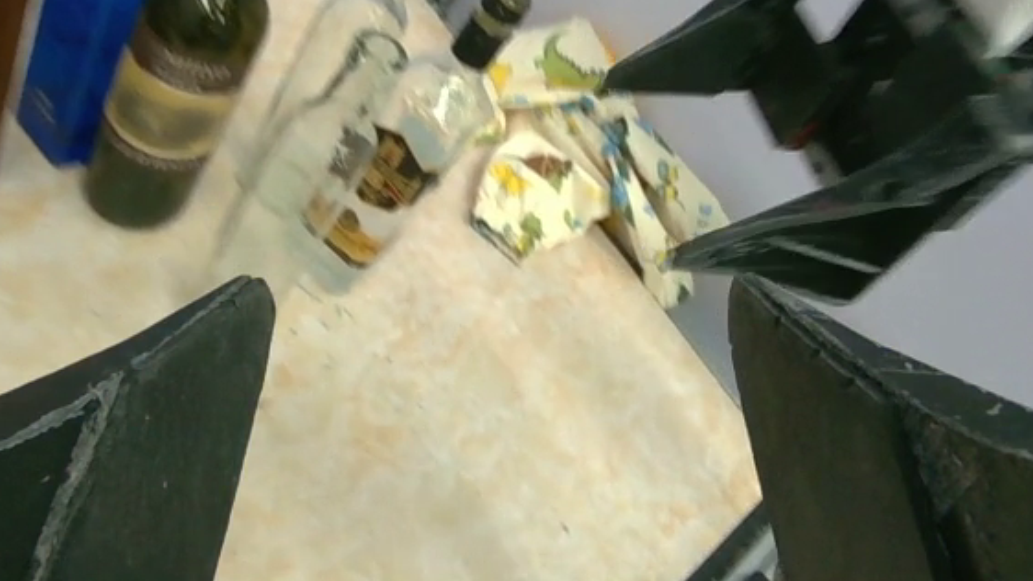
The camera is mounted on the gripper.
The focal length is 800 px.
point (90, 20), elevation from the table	5.3 in
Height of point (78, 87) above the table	3.1 in
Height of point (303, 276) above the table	0.0 in
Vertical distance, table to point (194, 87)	5.9 in
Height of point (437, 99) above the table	7.8 in
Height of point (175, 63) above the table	6.3 in
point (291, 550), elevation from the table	0.0 in
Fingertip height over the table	15.0 in
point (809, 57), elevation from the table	15.1 in
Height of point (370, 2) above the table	8.0 in
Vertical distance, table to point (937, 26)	17.0 in
